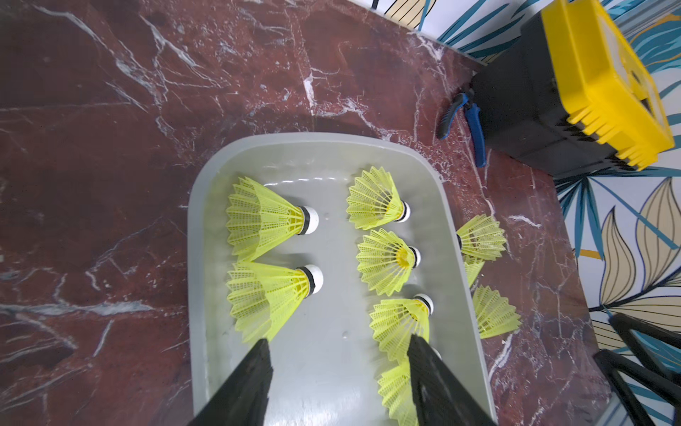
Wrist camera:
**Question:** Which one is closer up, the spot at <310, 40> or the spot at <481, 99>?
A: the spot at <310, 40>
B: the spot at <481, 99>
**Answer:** A

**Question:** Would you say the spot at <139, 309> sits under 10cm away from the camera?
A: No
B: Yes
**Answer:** A

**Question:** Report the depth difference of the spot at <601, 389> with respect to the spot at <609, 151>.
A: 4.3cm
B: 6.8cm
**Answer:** B

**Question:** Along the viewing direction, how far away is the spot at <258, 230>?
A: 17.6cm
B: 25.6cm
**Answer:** A

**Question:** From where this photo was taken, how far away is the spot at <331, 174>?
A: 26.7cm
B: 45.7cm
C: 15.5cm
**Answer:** A

